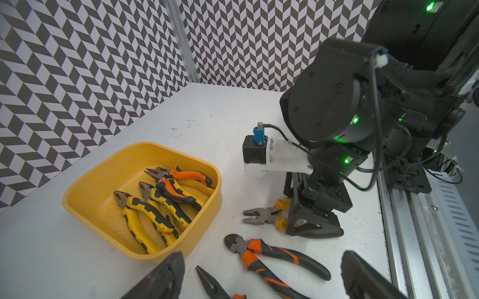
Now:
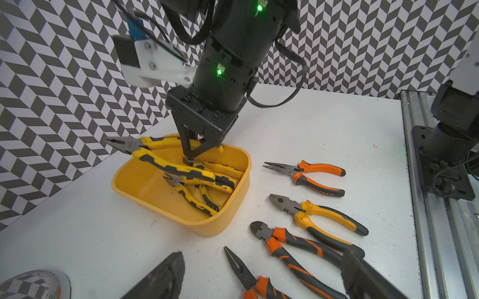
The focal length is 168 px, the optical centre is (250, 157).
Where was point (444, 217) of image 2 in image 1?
[407, 211]
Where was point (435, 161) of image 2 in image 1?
[397, 158]
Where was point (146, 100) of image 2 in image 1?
[105, 108]
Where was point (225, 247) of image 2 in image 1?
[197, 267]
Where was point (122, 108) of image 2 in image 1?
[74, 117]
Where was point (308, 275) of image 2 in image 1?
[285, 287]
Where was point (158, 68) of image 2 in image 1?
moved
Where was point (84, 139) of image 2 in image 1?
[24, 156]
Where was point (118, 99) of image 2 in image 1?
[68, 108]
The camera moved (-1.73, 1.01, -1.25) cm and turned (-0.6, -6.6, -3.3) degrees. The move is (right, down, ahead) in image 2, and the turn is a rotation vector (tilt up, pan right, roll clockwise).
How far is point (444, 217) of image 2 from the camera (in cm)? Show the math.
Same point in image 1: (407, 211)
Lens distortion: small
Corrected for the turn = (407, 211) rotated by (0.6, 6.6, 3.3) degrees = (443, 226)
Shift in y = 226 - 217 = 9 px, too small to triangulate
Estimated depth ≈ 27.3 cm
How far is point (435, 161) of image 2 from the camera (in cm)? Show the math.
Same point in image 1: (397, 158)
Lens distortion: small
Corrected for the turn = (397, 158) rotated by (0.6, 6.6, 3.3) degrees = (435, 166)
Shift in y = 166 - 161 = 5 px, too small to triangulate
Estimated depth ≈ 32.1 cm
